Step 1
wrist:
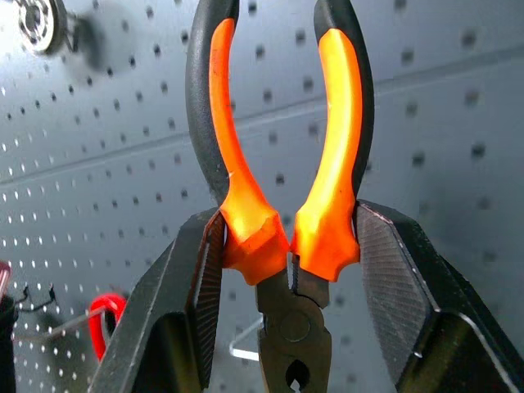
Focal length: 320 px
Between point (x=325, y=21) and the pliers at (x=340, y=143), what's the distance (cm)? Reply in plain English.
The distance separating point (x=325, y=21) and the pliers at (x=340, y=143) is roughly 3.5 centimeters.
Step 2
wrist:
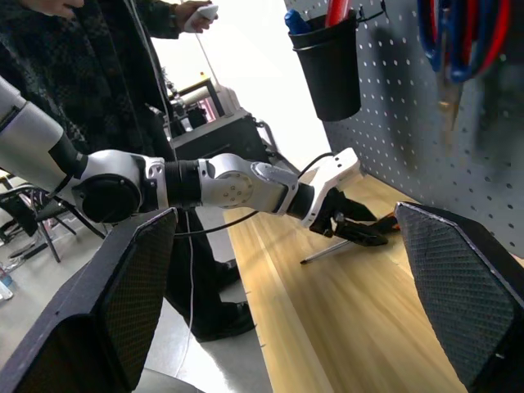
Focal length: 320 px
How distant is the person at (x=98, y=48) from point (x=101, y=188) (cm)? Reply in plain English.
The 3D distance between point (x=101, y=188) and the person at (x=98, y=48) comes to 50.5 centimeters.
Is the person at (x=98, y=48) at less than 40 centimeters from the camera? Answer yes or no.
no
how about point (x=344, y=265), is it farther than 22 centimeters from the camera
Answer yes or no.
yes
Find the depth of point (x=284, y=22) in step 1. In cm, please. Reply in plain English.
The camera sees point (x=284, y=22) in step 1 at a depth of 18.6 centimeters.
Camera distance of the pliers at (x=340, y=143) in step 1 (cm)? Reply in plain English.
Relative to the camera, the pliers at (x=340, y=143) in step 1 sits at a depth of 9.0 centimeters.
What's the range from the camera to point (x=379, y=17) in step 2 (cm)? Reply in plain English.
Seen from the camera, point (x=379, y=17) in step 2 lies at a depth of 37.3 centimeters.
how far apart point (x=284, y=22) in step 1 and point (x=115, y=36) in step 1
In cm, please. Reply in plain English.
The direct distance between point (x=284, y=22) in step 1 and point (x=115, y=36) in step 1 works out to 13.4 centimeters.
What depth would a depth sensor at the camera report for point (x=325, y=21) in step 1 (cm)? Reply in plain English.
Along the camera's viewing axis, point (x=325, y=21) in step 1 is 9.1 centimeters out.
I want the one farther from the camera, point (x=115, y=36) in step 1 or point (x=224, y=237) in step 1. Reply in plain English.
Of point (x=115, y=36) in step 1 and point (x=224, y=237) in step 1, the camera is farther from point (x=115, y=36) in step 1.
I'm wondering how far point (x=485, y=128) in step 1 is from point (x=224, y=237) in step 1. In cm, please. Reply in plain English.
The vector from point (x=224, y=237) in step 1 to point (x=485, y=128) in step 1 has a length of 14.3 centimeters.
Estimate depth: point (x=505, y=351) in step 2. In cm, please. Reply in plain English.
The range from the camera to point (x=505, y=351) in step 2 is 6.0 centimeters.
